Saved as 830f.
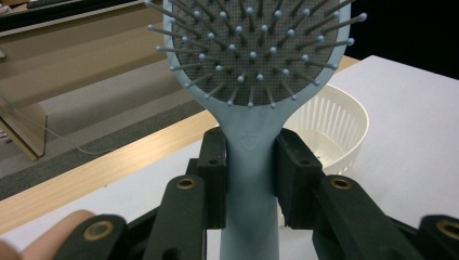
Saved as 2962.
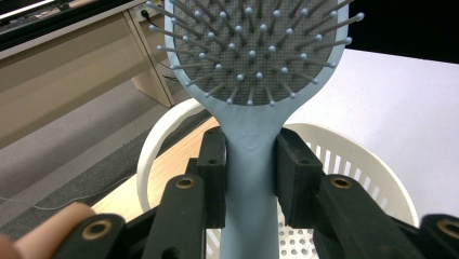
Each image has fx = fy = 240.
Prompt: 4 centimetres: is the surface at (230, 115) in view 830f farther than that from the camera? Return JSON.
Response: {"value": true}

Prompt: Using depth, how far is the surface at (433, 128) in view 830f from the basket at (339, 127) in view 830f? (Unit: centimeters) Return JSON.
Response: {"value_cm": 18.0}

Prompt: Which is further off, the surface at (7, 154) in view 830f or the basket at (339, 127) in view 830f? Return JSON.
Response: {"value": "surface at (7, 154) in view 830f"}

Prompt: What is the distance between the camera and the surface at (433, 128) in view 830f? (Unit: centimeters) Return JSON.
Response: {"value_cm": 34.7}

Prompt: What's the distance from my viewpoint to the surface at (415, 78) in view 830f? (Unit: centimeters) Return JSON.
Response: {"value_cm": 45.0}

